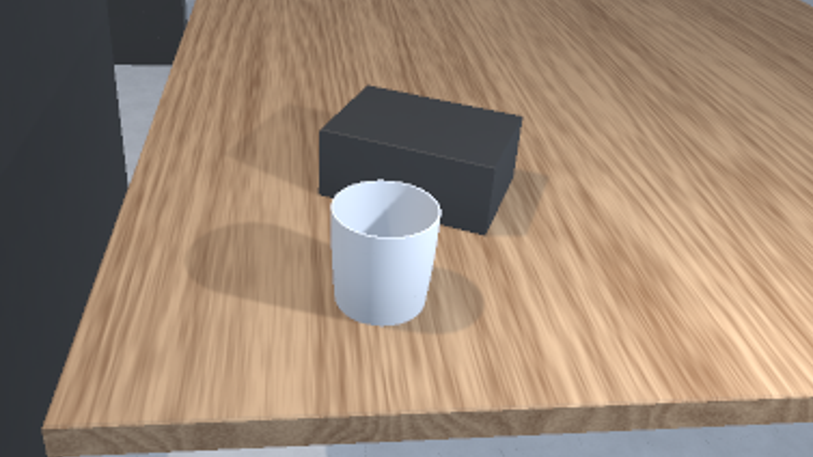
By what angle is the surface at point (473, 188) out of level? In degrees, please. ~90 deg
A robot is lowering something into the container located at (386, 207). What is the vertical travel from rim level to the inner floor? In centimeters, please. ~8.0 cm
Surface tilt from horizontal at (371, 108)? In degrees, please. ~0 deg
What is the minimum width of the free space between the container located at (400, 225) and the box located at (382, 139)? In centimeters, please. ~8.1 cm
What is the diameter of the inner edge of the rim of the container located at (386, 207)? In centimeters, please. ~8.0 cm
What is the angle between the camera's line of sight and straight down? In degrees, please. ~57 deg
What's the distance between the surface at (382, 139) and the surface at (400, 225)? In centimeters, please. ~10.8 cm
